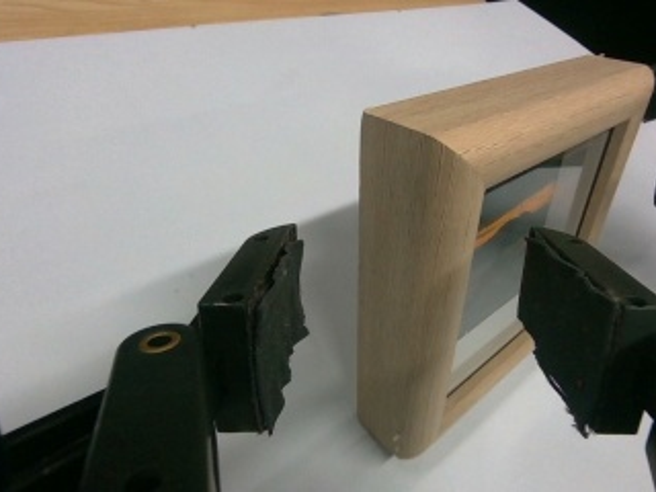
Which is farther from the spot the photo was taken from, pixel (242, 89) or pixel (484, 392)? Pixel (242, 89)
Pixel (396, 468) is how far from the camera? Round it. Approximately 16 centimetres
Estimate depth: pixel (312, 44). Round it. Approximately 33 centimetres
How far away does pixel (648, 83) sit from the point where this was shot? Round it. Approximately 14 centimetres
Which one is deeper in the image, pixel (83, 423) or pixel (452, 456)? Pixel (452, 456)
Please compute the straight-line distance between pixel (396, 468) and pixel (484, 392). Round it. Approximately 4 centimetres
